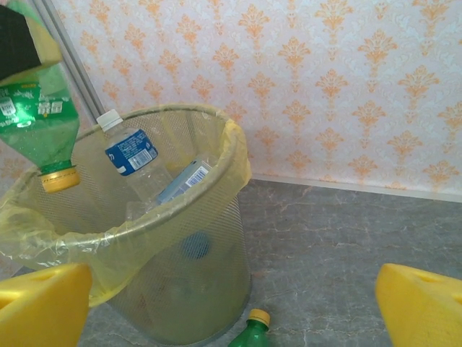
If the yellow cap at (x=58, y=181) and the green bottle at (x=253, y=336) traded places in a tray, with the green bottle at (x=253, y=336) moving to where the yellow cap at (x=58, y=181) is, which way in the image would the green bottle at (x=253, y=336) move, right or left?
left
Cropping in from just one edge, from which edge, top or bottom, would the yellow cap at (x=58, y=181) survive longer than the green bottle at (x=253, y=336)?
bottom
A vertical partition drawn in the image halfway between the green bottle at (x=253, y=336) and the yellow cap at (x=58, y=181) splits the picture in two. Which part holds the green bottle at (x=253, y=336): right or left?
right
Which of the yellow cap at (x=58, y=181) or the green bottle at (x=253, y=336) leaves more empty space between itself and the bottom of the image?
the yellow cap
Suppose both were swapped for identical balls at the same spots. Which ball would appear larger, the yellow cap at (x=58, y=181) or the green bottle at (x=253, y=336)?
the yellow cap
